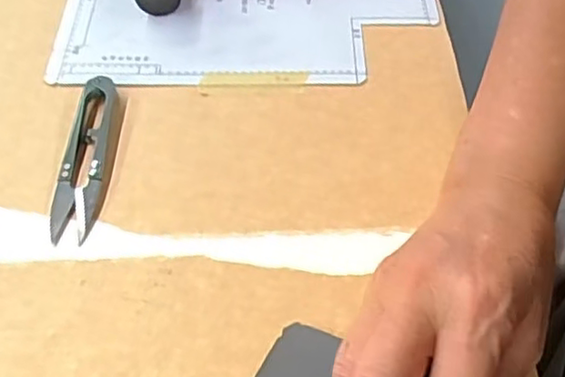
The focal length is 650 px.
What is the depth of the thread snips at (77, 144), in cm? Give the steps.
Edges: (101, 76), (55, 245)
True span ~ 9.3 cm
Apparent span = sqrt((101 - 55)**2 + (245 - 76)**2) = 175 px
Distance = focal length * true span / apparent span = 650 * 9.3 / 175 = 34.5 cm
